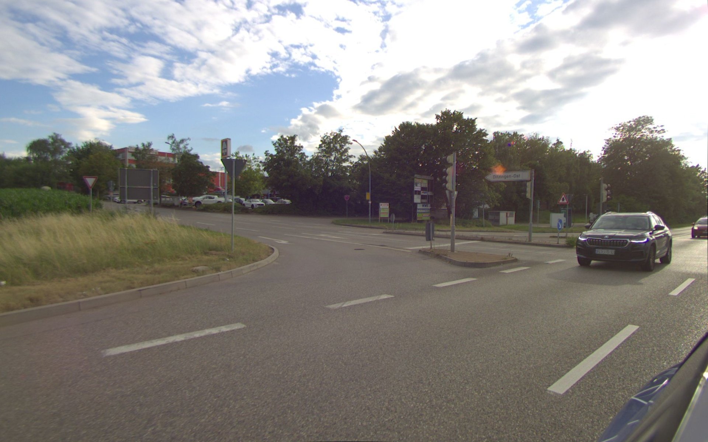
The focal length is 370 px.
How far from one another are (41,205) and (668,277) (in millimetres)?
34152

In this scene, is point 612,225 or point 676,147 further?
point 676,147

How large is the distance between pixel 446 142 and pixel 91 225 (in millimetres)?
34246

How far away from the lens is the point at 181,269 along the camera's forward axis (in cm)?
856

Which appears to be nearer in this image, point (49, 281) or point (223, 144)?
point (49, 281)

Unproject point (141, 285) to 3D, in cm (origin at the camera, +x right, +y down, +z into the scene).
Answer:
(-396, 126, 697)

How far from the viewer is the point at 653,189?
5539cm

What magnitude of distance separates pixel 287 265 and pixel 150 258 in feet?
12.1

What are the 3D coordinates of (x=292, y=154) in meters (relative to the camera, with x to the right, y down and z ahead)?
(-8.04, -8.45, 51.79)

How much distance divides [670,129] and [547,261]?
210 ft

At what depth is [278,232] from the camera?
25202 mm

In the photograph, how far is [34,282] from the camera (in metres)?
7.10

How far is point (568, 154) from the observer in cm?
6771

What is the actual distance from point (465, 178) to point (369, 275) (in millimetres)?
34357

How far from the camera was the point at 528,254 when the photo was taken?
46.3 feet

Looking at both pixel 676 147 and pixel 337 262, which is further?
pixel 676 147

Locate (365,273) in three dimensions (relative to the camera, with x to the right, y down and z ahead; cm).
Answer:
(43, 142, 953)

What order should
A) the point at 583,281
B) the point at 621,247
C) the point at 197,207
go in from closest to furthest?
1. the point at 583,281
2. the point at 621,247
3. the point at 197,207

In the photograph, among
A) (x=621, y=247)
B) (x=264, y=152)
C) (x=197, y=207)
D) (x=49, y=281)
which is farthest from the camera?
(x=264, y=152)

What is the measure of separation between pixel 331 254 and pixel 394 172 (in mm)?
27384

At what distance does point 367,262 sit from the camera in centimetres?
1168

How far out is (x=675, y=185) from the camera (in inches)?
2394

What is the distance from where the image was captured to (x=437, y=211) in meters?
52.4
